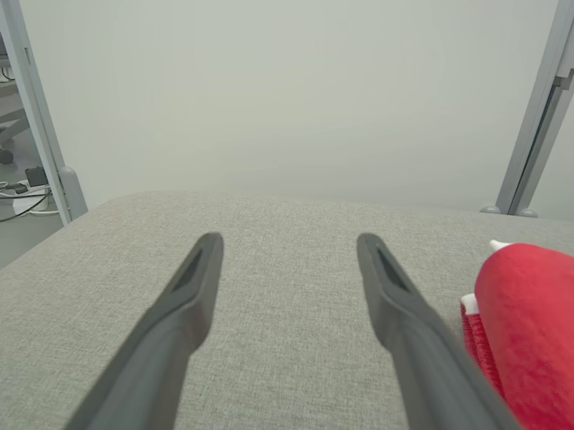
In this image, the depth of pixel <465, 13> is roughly 0.541 meters.
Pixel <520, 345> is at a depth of 0.153 meters.
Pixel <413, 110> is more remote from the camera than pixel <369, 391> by 0.427 meters.
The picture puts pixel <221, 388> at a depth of 0.206 meters.
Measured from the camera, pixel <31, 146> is 1.654 meters away.
